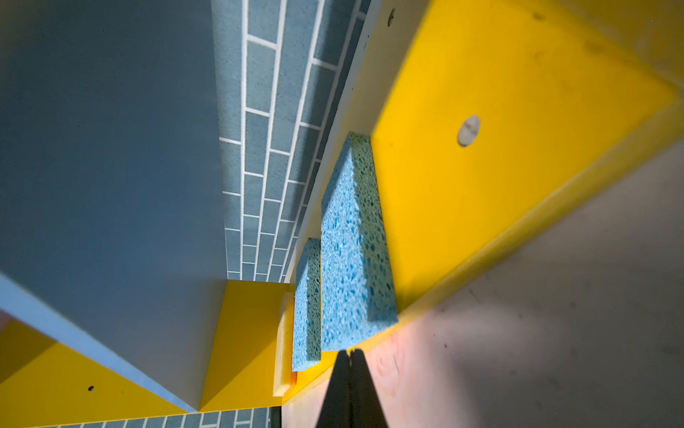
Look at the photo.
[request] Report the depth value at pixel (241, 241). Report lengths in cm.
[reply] The depth is 64.0 centimetres.
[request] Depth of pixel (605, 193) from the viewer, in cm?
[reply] Depth: 5.7 centimetres.
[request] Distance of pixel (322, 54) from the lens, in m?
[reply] Pixel (322, 54) sits about 0.325 metres away.
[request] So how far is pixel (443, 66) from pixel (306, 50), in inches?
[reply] The distance is about 11.1 inches.
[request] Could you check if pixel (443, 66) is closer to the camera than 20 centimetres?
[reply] yes
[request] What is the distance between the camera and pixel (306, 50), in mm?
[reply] About 319 millimetres.
